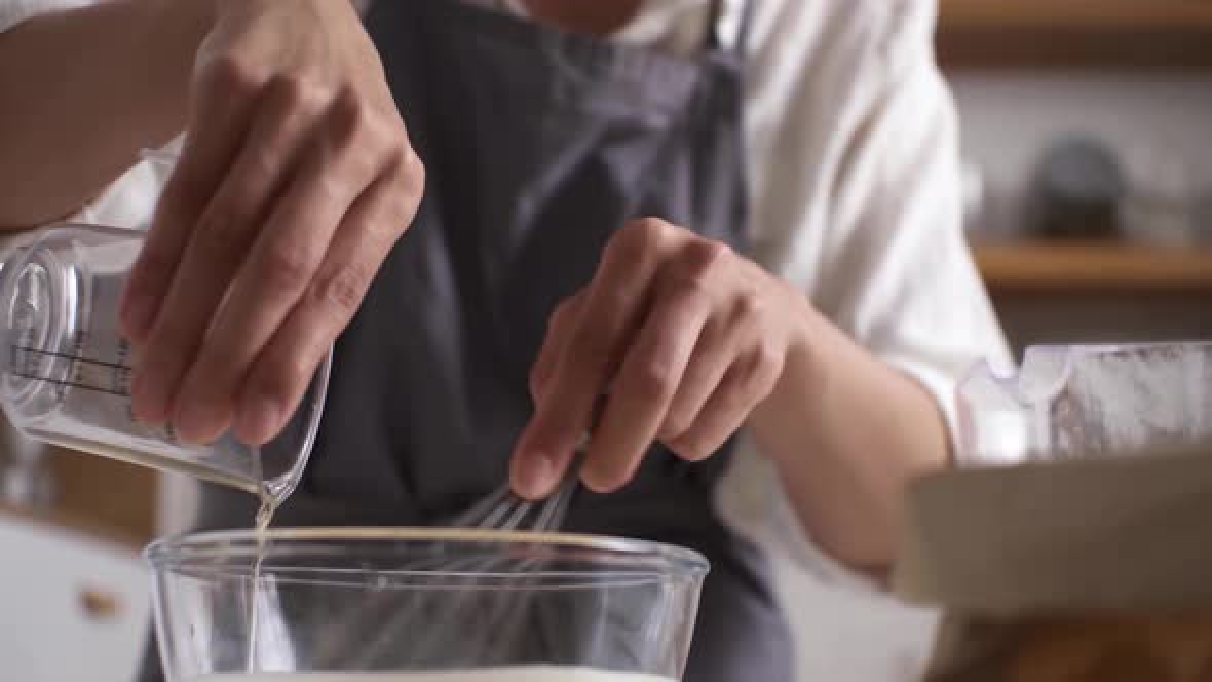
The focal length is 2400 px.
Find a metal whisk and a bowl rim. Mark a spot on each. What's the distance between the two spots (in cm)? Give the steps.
Metal whisk: at (473, 584), depth ~ 83.5 cm
Bowl rim: at (420, 535), depth ~ 88.4 cm
Offset across the image ~ 2.6 cm
Depth offset = 88.4 - 83.5 = 4.9 cm
Straight-line distance = sqrt(offset across the image**2 + depth offset**2) = sqrt(2.6**2 + 4.9**2) = 5.5 cm
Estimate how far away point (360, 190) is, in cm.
83.6
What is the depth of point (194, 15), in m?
0.96
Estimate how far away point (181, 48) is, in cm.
97.5
